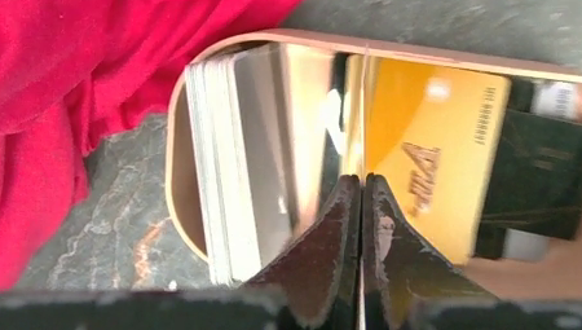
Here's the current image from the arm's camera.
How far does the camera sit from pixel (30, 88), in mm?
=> Estimated at 197 mm.
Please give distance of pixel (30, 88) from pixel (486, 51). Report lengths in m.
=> They're about 0.177 m apart.
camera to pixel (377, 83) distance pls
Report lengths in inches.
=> It's about 8.9 in away.
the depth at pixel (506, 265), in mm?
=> Its depth is about 245 mm.
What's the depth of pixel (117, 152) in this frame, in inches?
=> I'd estimate 11.0 in.
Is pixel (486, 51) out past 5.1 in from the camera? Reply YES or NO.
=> YES
